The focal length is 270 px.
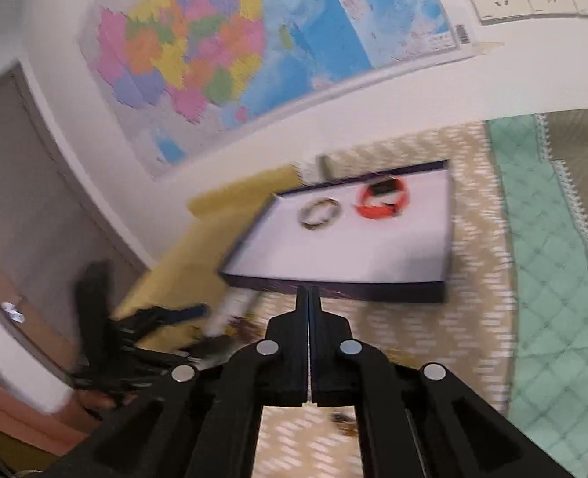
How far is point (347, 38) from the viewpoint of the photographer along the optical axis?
0.31 metres

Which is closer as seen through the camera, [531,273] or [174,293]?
[531,273]

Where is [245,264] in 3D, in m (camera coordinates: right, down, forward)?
(-0.071, 0.038, 0.395)

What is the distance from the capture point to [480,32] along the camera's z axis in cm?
20.8

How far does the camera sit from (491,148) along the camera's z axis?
295 mm

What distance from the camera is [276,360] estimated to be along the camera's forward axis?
0.08m

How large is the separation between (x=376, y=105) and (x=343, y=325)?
377 millimetres

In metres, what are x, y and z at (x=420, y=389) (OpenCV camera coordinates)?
(0.035, 0.043, 0.062)

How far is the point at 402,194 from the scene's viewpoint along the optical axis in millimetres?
307

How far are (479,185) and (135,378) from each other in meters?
0.41

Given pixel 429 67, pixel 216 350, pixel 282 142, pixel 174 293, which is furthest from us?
pixel 282 142

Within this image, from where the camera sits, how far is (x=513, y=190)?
0.23m

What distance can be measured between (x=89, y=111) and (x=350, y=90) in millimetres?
1004

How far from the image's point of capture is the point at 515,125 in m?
0.25

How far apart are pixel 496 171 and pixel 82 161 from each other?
5.567 feet

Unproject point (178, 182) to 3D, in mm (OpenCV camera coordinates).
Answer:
(-359, -170, 771)

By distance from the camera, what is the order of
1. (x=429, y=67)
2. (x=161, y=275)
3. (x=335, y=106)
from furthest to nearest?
(x=161, y=275), (x=335, y=106), (x=429, y=67)

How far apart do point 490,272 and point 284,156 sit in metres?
0.43

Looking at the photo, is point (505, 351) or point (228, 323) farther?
point (228, 323)

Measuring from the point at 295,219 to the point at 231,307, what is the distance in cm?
16.6

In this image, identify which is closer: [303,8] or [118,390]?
[118,390]

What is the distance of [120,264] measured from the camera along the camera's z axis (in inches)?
53.49

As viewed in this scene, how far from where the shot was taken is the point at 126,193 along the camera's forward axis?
105.2 centimetres
